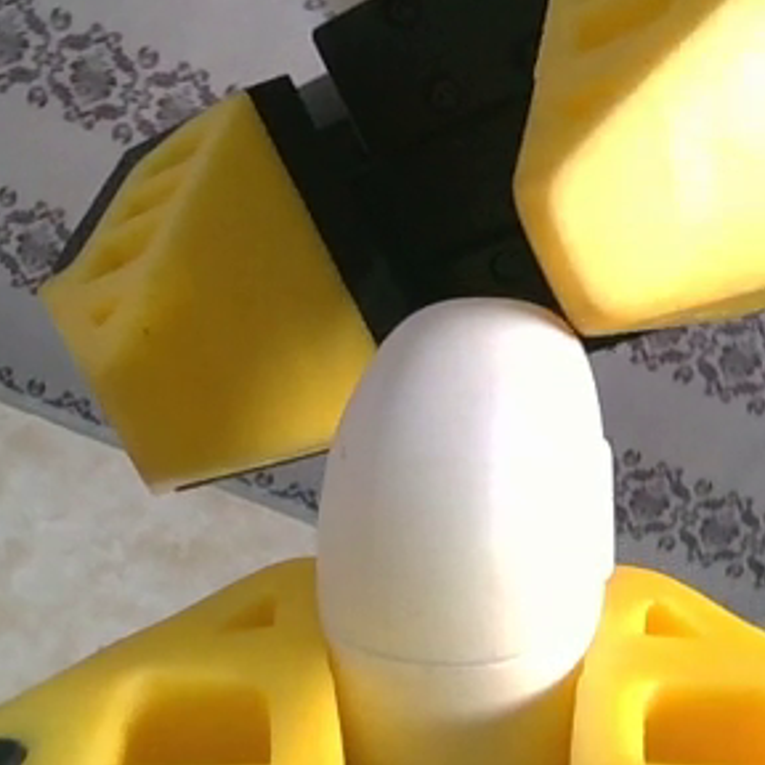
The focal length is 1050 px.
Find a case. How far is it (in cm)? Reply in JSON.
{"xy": [463, 567], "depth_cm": 7.0}
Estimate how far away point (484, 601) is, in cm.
6.9
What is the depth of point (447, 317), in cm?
8.6
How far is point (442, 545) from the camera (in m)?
0.070
